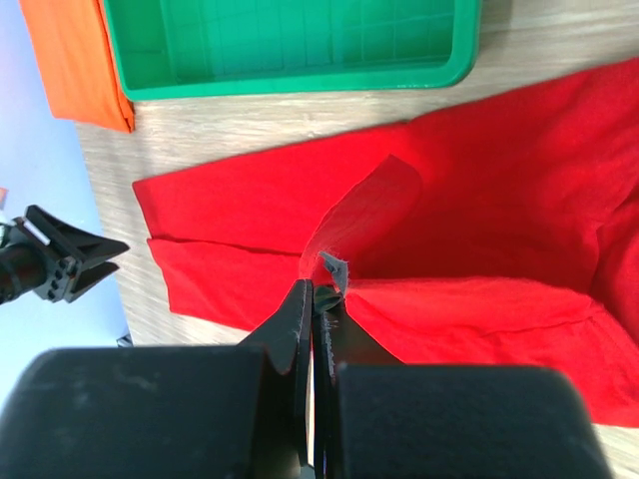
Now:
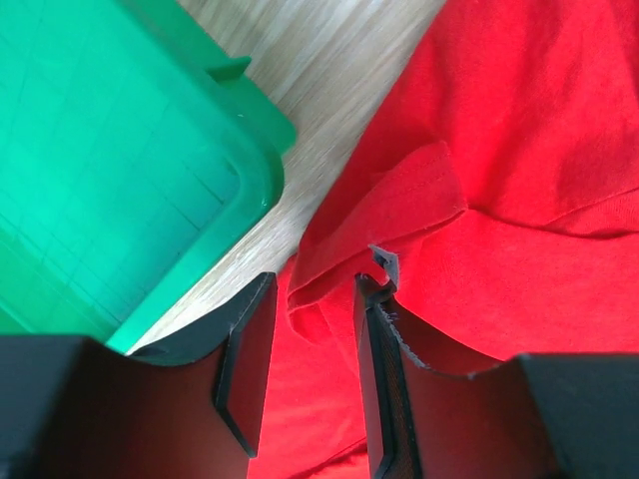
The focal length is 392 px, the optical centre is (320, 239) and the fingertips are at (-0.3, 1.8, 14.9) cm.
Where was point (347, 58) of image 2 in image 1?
[541, 44]
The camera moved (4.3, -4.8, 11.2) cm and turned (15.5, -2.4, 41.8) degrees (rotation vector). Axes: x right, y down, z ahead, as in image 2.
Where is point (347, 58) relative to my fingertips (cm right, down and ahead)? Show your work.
Same point in image 1: (541, 44)
Lens distortion: small
Corrected for the turn = (541, 44) rotated by (-15.5, 2.4, -41.8) degrees = (399, 65)
Disparity in x = 399 - 347 = 52 px
Pixels from centre = 399 - 320 = 79 px
Depth = (focal length * move right - pixels from centre * move ahead) / disparity = (392 * 4.3 - 79 * 11.2) / 52 = (1685.6 - 884.8) / 52 = 800.8 / 52 = 15.4 cm
Right of the camera = (x - centre x) * depth / focal length = (347 - 320) * 15.4 / 392 = 1.1 cm
Down from the camera = (y - centre y) * depth / focal length = (58 - 239) * 15.4 / 392 = -7.1 cm
From the fingertips = (right, down, depth) - fingertips = (1.1, -7.1, 15.4) - (-0.3, 1.8, 14.9) = (1.4, -8.9, 0.5) cm
Between the fingers? no
